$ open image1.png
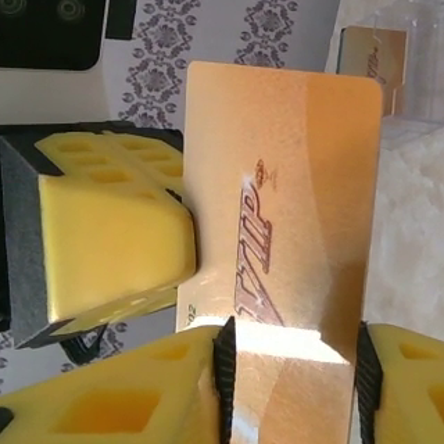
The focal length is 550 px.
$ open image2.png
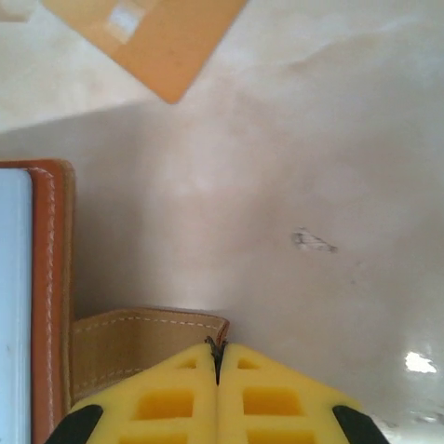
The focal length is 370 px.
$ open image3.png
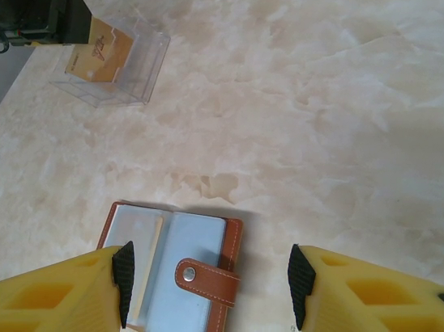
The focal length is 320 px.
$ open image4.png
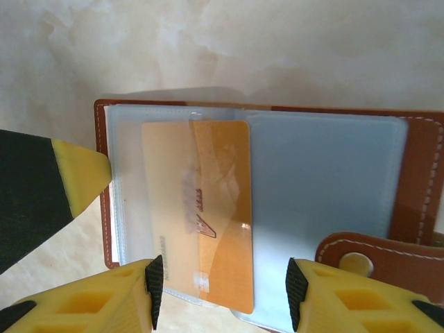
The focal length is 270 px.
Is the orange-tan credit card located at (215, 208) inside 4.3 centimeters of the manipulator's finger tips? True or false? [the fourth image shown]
true
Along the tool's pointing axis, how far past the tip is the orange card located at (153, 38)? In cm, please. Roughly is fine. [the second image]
4
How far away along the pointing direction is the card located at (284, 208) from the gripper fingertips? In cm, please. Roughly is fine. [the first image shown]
2
